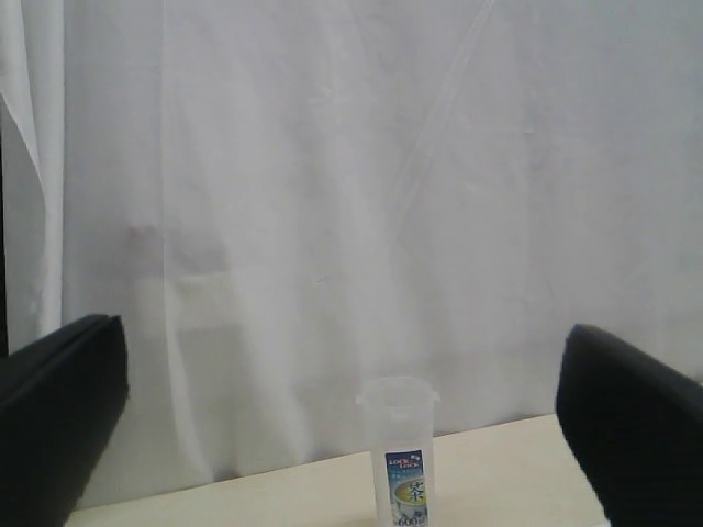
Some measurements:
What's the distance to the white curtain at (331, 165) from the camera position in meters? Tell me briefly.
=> Somewhere near 0.742 m.
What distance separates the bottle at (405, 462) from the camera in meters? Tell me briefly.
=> Roughly 0.571 m from the viewpoint.
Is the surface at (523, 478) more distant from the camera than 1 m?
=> no
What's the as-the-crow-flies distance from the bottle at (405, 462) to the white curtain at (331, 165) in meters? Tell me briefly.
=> Close to 0.387 m.
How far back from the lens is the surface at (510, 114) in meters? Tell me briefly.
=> Estimated at 0.799 m.
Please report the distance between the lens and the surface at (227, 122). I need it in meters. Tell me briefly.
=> 0.704 m.
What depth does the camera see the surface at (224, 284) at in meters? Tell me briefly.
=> It's about 0.722 m away.
